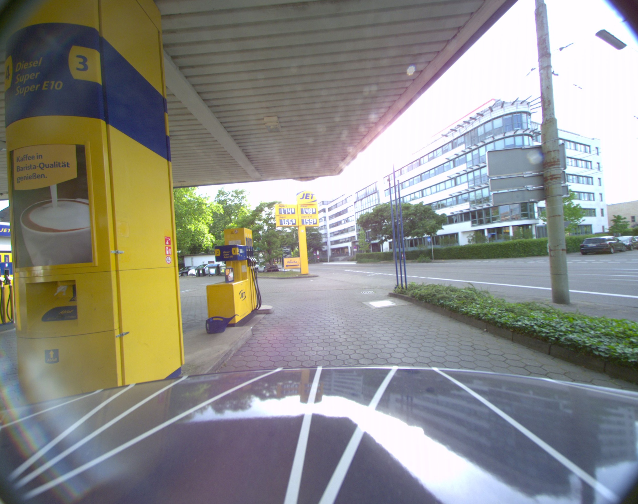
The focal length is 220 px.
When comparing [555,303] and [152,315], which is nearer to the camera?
[152,315]

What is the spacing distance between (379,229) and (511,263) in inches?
701

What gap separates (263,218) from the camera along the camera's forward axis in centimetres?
2866

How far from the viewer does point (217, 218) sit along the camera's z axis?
56.5 m

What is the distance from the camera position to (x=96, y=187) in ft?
6.21

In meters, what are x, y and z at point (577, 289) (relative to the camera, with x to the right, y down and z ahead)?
(9.67, 1.31, 8.41)

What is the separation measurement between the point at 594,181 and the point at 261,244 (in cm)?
6507

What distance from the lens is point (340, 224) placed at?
75349 millimetres

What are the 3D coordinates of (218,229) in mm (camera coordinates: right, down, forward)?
(-26534, -6479, 58190)

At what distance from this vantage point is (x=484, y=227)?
33630 mm

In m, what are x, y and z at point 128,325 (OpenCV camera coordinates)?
(-1.80, 0.67, 2.11)

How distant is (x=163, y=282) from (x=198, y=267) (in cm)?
3117

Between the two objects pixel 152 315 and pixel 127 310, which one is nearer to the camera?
pixel 127 310

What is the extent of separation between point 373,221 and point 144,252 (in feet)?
110

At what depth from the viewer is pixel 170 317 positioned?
2.65 m

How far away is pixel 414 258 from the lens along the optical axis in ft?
119

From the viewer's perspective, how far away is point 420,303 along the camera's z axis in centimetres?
649

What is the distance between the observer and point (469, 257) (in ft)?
91.5

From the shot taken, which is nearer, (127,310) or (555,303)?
(127,310)

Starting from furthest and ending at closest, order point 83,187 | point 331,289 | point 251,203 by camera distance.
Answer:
point 251,203, point 331,289, point 83,187

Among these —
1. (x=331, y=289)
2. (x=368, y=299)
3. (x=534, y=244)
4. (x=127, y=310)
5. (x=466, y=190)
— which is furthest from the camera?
(x=466, y=190)

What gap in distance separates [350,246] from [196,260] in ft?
149

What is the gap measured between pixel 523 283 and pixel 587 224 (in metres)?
52.7
